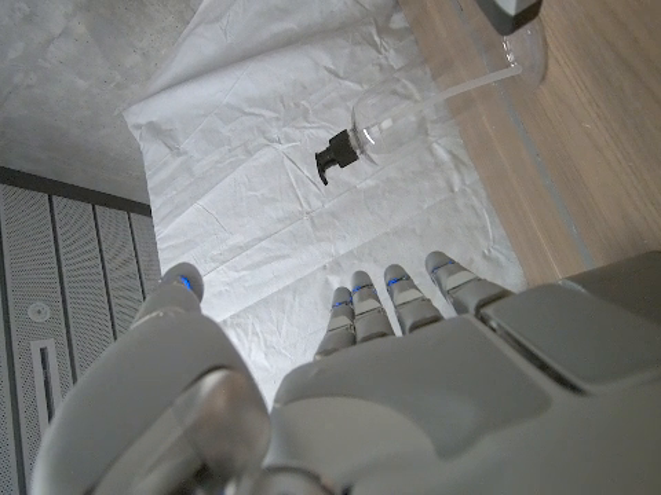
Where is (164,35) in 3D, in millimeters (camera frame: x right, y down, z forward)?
(-571, -668, 1012)

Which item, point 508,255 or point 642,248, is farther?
point 508,255

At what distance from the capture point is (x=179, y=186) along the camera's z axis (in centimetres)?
88.6

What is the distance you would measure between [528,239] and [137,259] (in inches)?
71.05

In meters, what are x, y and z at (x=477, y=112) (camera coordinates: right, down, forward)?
(0.204, -0.176, 0.473)

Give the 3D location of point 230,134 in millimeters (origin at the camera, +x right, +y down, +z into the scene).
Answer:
(-280, -288, 831)

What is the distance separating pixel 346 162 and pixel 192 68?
2.880ft

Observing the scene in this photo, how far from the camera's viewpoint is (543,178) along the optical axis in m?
0.346

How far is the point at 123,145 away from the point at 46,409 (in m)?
1.064

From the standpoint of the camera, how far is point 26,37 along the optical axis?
0.845 meters

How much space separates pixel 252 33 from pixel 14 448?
56.86 inches

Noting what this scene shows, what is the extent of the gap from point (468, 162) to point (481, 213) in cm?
9.2

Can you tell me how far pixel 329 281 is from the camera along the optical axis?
0.672 metres

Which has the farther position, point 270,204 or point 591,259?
point 270,204

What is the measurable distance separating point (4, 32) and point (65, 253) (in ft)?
2.675

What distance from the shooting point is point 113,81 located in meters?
1.074

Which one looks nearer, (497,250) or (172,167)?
(497,250)

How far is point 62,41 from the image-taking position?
0.899 meters

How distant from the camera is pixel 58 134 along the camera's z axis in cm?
115.3

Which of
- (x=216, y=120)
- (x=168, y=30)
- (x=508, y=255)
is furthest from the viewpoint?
(x=168, y=30)

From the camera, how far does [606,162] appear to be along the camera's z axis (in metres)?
0.238

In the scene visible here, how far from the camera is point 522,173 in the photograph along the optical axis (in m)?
0.396

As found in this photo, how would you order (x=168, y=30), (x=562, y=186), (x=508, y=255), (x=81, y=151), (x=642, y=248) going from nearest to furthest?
1. (x=642, y=248)
2. (x=562, y=186)
3. (x=508, y=255)
4. (x=168, y=30)
5. (x=81, y=151)
